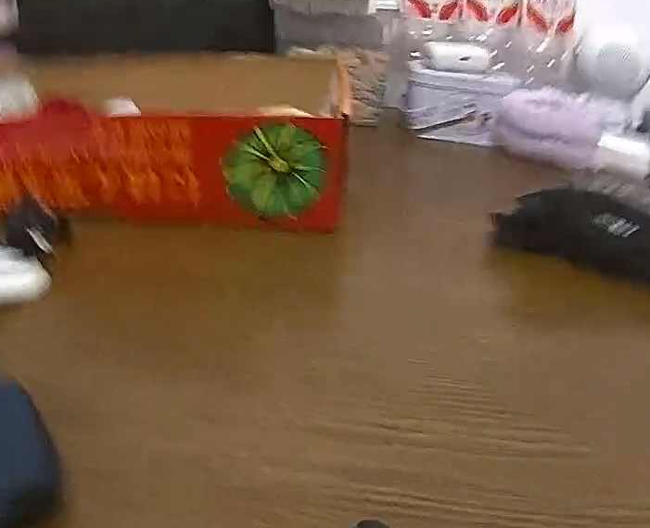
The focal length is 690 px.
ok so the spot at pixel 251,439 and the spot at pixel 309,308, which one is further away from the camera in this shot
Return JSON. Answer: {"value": "spot at pixel 309,308"}
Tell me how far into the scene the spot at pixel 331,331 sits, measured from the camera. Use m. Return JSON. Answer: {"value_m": 0.298}
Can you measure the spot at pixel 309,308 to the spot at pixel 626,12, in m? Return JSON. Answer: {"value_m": 0.563}
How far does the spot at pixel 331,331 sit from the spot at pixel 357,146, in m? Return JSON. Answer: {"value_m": 0.296}
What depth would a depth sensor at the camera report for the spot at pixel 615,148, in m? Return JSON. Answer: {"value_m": 0.570}
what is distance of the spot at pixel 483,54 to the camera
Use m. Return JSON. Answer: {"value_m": 0.600}
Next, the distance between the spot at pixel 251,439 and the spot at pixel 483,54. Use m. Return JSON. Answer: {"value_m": 0.480}
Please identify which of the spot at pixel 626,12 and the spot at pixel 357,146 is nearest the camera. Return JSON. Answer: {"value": "spot at pixel 357,146"}
